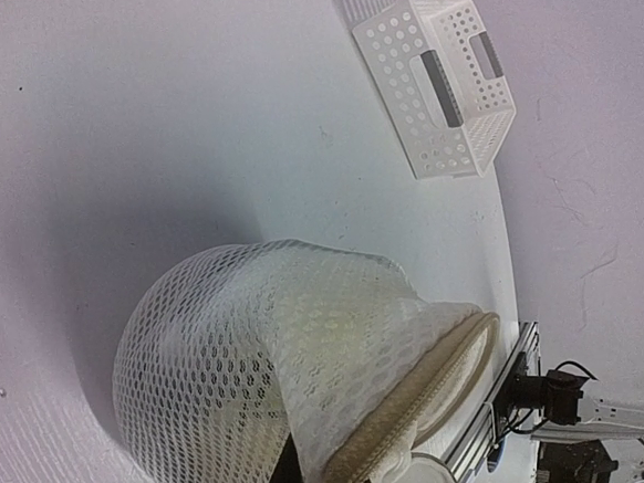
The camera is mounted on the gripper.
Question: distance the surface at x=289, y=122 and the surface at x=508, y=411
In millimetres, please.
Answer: The actual distance between the surface at x=289, y=122 and the surface at x=508, y=411 is close to 601 mm.

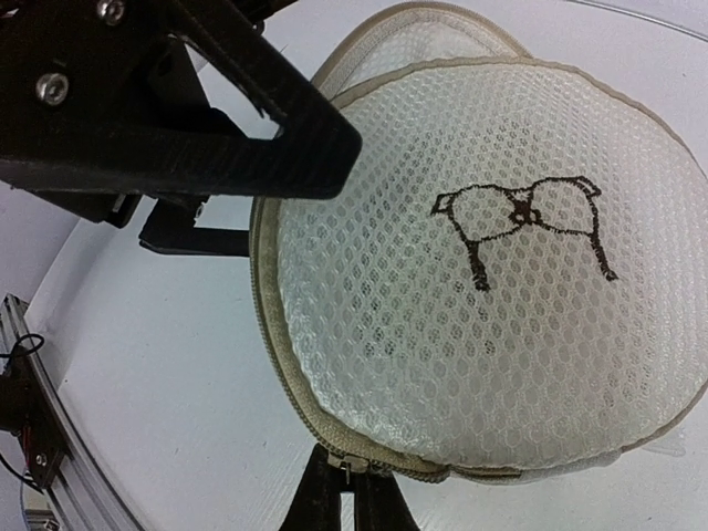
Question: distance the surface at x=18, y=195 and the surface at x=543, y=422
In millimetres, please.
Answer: The actual distance between the surface at x=18, y=195 and the surface at x=543, y=422 is close to 589 mm.

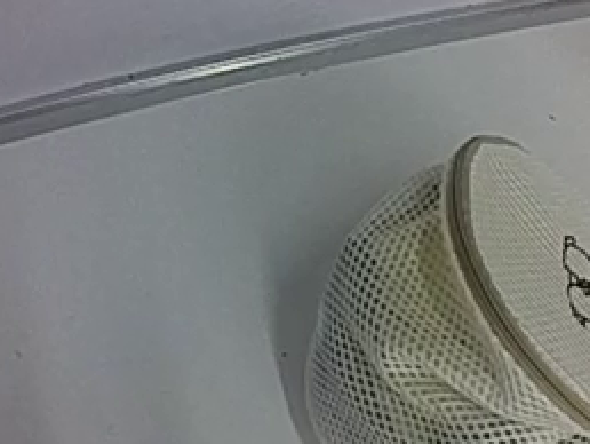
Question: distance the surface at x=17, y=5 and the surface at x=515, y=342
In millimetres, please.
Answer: The actual distance between the surface at x=17, y=5 and the surface at x=515, y=342 is close to 422 mm.

